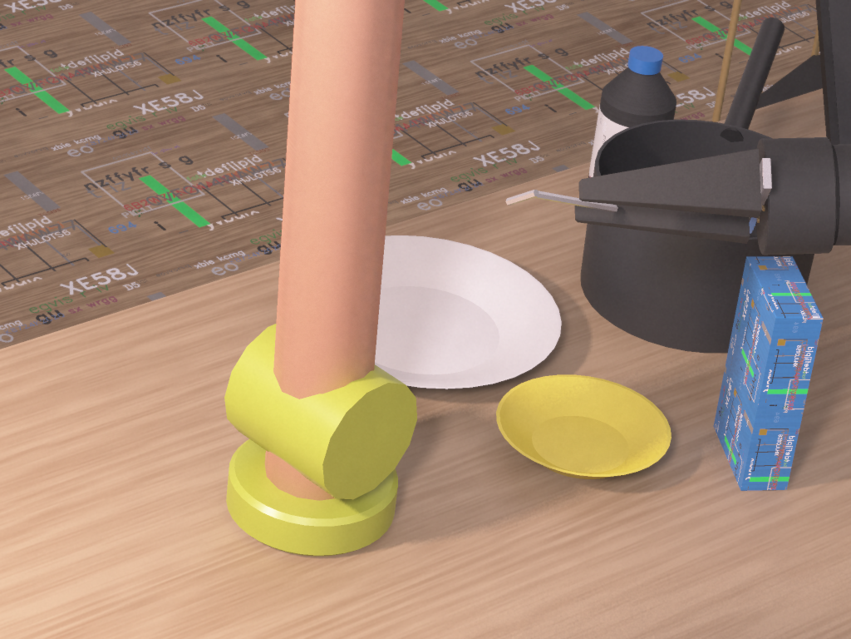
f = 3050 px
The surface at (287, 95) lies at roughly 4.5 m from the camera.
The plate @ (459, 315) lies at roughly 2.6 m from the camera.
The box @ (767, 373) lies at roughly 2.4 m from the camera.
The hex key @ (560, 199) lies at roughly 2.1 m from the camera.
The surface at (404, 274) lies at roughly 2.6 m from the camera.
